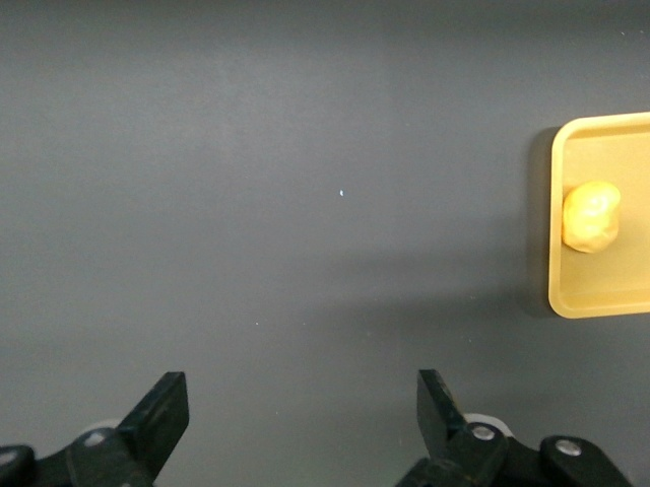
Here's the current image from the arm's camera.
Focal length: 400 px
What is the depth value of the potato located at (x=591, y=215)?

48.5 cm

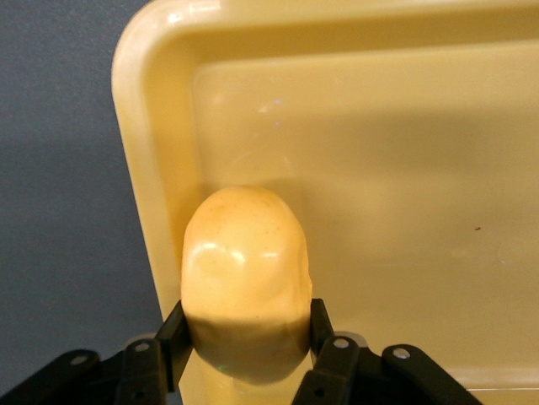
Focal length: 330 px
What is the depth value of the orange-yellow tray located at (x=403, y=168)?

17.1 cm

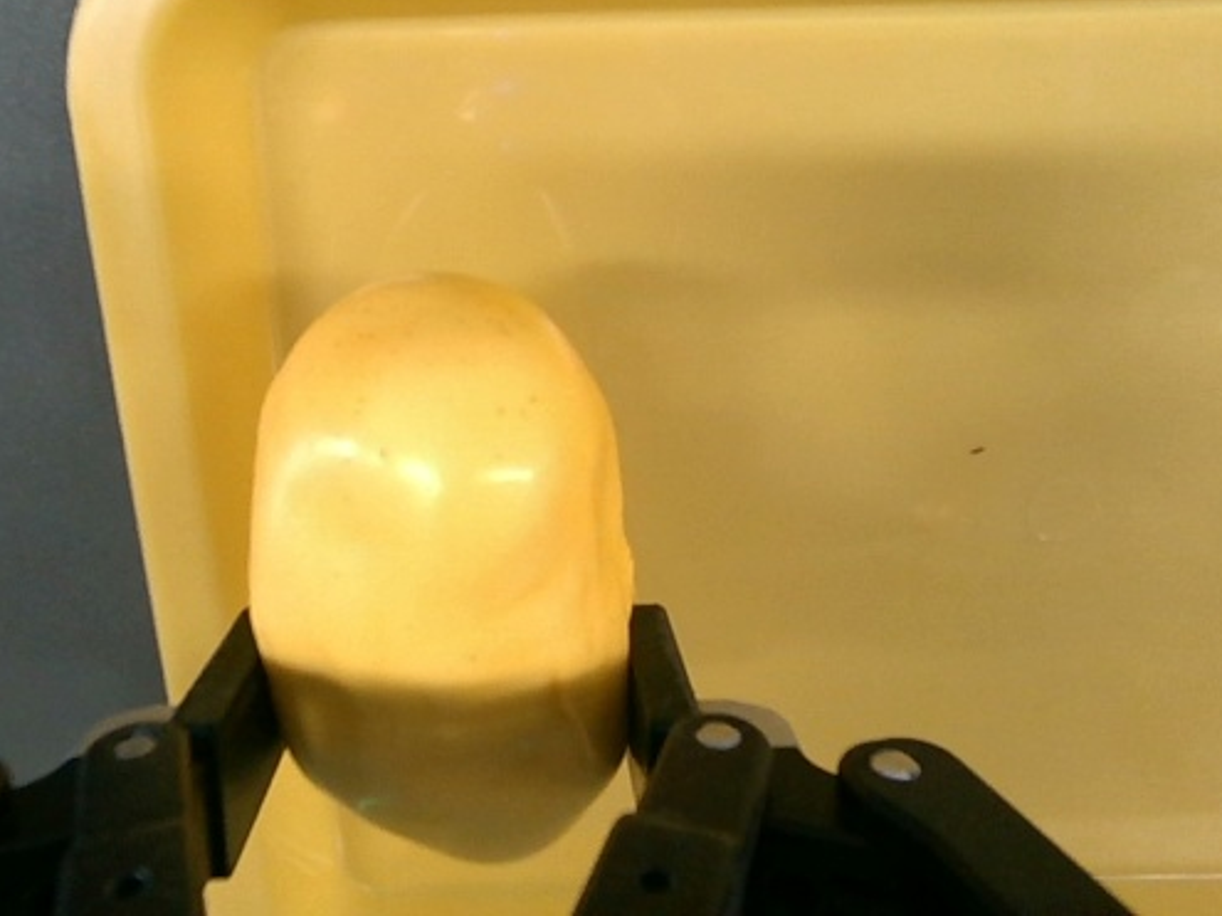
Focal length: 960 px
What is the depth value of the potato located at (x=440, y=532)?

12.9 cm

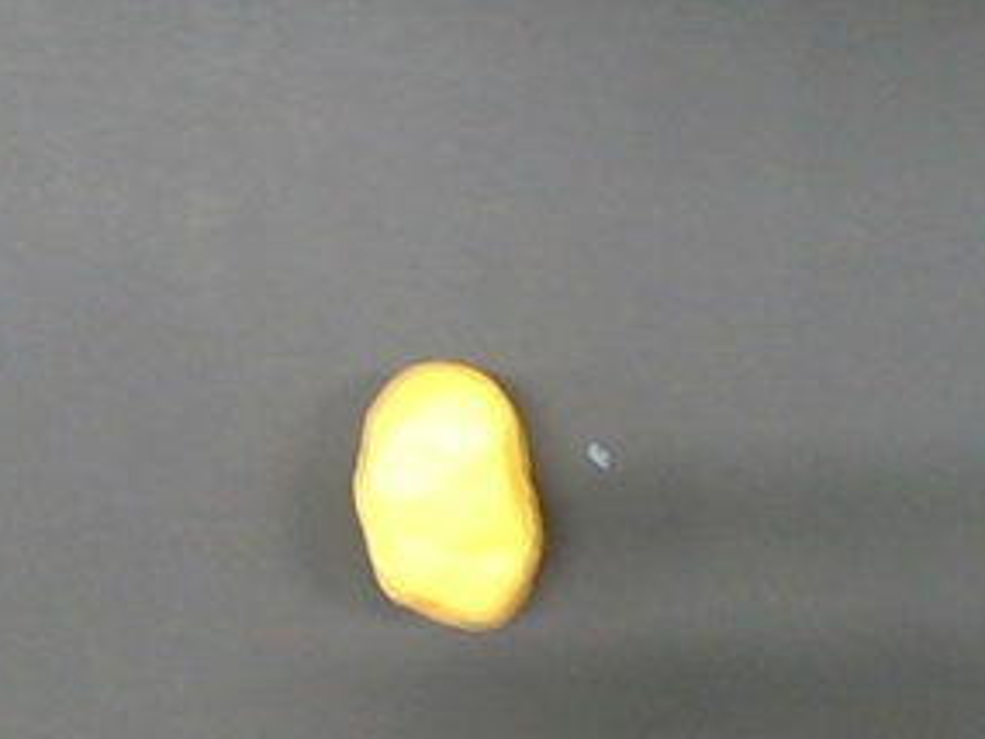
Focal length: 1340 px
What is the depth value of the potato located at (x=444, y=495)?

45.5 cm

